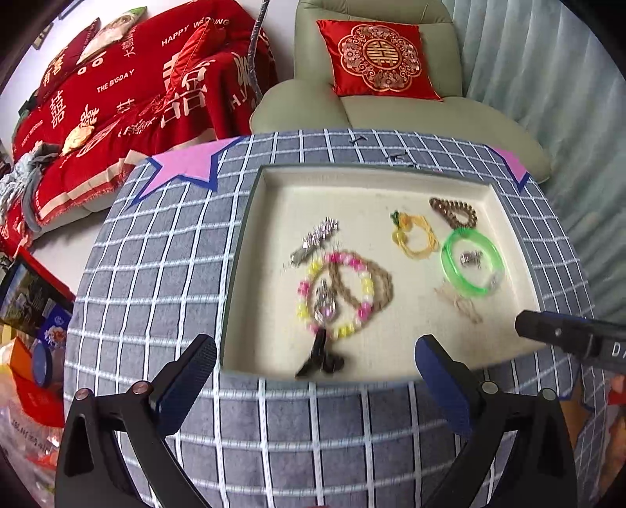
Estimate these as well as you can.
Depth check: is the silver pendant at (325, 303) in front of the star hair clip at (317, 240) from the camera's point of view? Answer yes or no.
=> Yes
